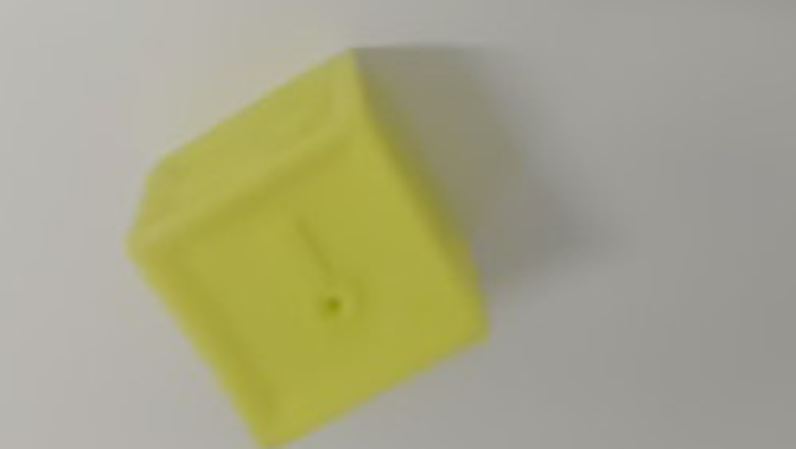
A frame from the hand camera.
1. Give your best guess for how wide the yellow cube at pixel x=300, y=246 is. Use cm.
5.6 centimetres
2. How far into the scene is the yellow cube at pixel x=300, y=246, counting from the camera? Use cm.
31.3 centimetres
